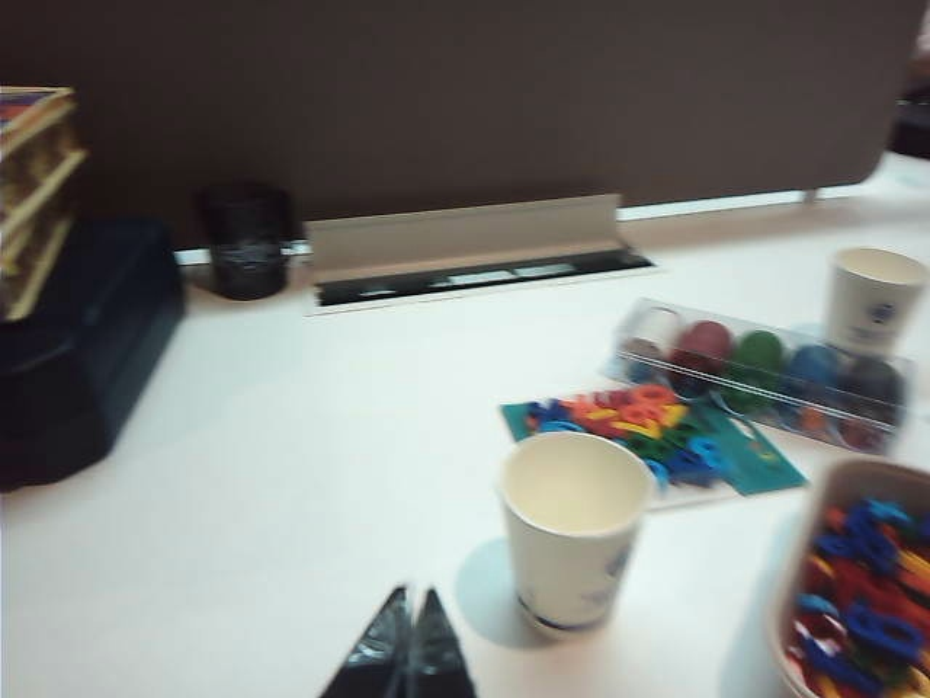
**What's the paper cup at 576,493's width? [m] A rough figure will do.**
0.06 m

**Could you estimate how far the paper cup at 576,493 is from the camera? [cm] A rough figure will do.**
36 cm

